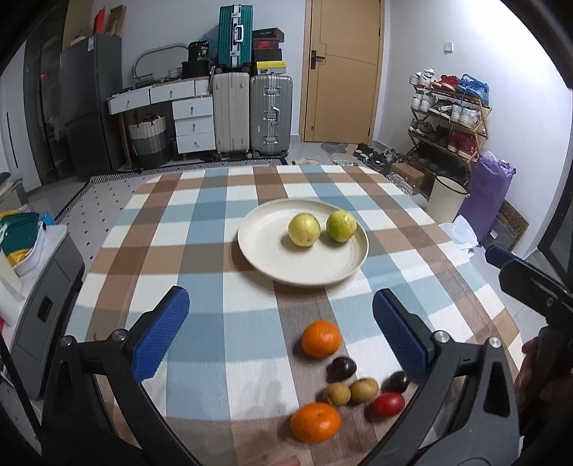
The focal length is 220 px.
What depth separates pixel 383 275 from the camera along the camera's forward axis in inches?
11.70

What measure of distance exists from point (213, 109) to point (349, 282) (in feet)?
5.794

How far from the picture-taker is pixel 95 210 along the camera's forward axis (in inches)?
46.09

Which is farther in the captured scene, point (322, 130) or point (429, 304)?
point (322, 130)

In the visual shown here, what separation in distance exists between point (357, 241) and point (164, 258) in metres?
0.307

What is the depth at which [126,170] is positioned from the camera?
1.665 meters

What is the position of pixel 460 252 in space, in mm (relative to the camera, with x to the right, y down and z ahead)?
(368, 58, 337)

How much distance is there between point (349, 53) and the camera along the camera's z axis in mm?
1787

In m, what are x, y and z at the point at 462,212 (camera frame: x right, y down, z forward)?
(1.170, -0.077, 1.056)

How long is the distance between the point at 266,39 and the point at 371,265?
1993mm

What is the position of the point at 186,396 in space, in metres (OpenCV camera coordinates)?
(-0.093, 0.170, 0.153)

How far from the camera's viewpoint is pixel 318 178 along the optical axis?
1.816 feet

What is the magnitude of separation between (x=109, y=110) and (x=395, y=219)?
2.214 metres

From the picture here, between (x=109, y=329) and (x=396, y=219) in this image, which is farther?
(x=396, y=219)

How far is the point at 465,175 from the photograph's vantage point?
1132 mm

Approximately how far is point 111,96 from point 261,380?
2232 millimetres

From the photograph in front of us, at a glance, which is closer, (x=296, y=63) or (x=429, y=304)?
(x=429, y=304)

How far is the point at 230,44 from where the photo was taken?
1286 millimetres

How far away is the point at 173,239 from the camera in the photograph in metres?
0.340

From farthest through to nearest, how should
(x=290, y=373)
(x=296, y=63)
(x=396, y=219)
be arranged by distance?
(x=296, y=63)
(x=396, y=219)
(x=290, y=373)

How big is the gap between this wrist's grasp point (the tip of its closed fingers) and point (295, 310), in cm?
14.0

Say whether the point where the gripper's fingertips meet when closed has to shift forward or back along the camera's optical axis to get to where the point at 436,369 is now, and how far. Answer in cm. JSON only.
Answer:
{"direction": "back", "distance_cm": 8.6}

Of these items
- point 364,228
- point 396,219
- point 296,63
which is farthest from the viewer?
point 296,63

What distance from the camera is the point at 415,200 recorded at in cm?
139.3

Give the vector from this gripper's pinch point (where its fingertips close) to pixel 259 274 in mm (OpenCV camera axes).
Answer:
(-29, 34, 165)

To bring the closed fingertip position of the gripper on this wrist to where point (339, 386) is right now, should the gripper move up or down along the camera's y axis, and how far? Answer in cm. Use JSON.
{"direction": "down", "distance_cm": 11.2}

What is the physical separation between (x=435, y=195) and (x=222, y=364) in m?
1.430
